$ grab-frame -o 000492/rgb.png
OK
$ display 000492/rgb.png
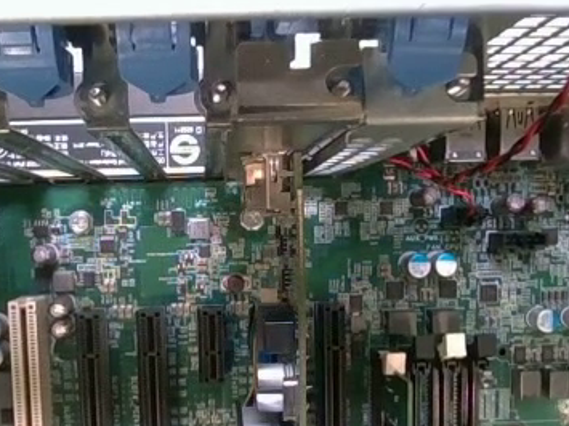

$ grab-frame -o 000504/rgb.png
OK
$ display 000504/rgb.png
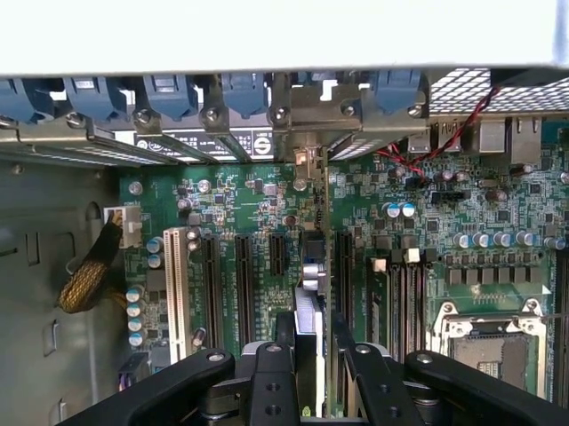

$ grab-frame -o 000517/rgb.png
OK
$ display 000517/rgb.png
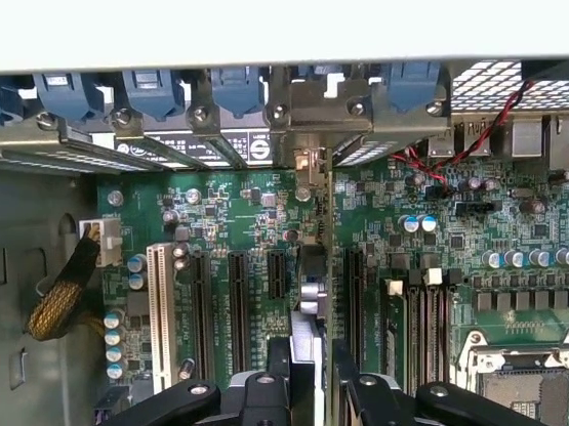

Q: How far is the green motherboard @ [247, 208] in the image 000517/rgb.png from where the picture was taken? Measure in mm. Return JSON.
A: {"result_mm": 216}
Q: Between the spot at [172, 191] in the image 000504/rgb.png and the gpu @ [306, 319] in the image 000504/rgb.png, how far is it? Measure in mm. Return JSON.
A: {"result_mm": 126}
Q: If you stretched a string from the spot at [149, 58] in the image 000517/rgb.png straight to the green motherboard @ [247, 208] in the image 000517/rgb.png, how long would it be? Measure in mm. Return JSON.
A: {"result_mm": 154}
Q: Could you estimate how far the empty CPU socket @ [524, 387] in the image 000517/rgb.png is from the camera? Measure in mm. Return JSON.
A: {"result_mm": 219}
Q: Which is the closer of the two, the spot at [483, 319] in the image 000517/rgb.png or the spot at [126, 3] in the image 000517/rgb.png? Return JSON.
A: {"result": "spot at [126, 3] in the image 000517/rgb.png"}
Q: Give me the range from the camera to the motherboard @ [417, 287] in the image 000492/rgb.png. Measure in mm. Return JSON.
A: {"result_mm": 224}
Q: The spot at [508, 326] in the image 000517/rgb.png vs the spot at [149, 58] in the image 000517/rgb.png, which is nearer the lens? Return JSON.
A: {"result": "spot at [149, 58] in the image 000517/rgb.png"}
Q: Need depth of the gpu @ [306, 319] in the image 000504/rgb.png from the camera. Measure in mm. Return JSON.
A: {"result_mm": 129}
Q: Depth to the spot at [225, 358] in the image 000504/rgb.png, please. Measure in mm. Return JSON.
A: {"result_mm": 100}
